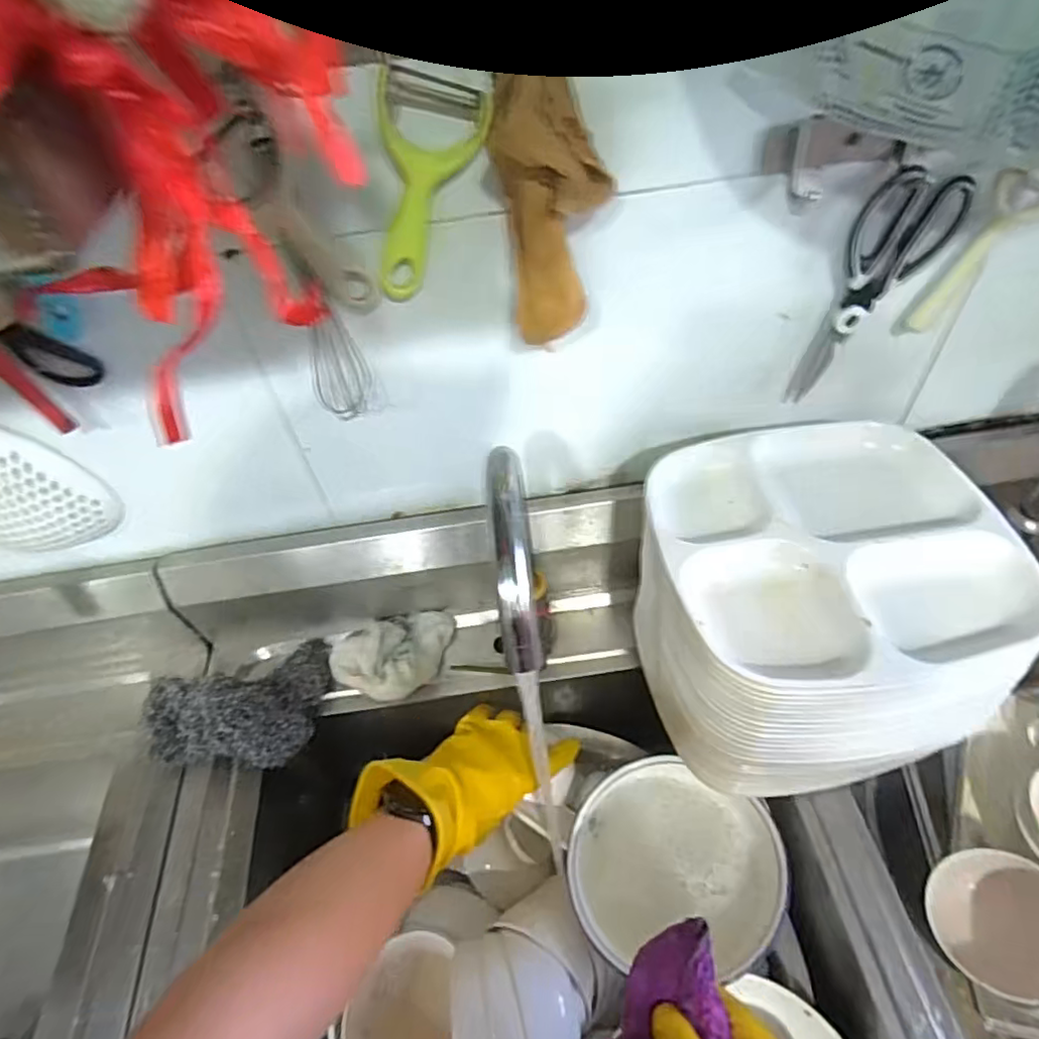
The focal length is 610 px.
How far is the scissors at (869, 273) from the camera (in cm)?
49.5
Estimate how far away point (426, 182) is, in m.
0.40
